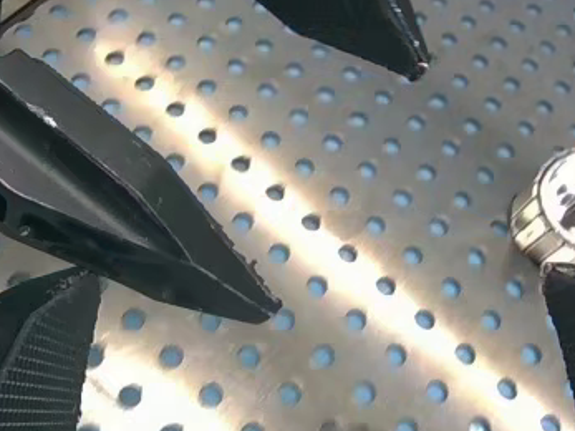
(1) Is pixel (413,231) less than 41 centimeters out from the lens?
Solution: yep
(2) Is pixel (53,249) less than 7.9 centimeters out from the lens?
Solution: nope
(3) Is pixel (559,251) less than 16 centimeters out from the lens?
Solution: nope
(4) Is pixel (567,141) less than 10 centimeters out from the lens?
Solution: nope
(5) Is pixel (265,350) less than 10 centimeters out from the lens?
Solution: nope
